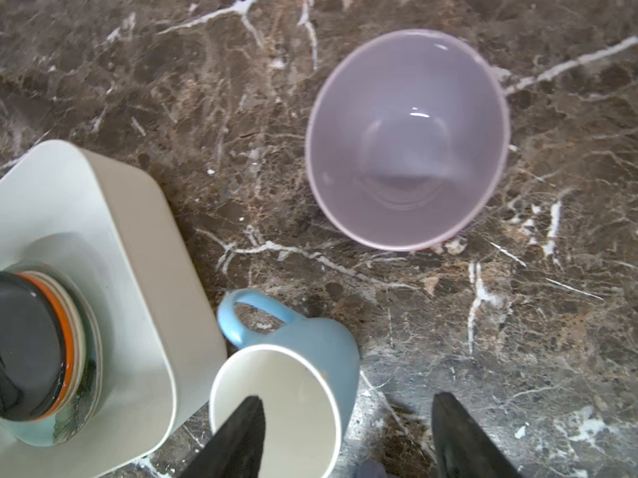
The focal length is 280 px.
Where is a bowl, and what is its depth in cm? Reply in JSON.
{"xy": [406, 137], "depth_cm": 20.6}
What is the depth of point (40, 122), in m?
0.343
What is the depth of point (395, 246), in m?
0.165
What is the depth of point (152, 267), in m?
0.235
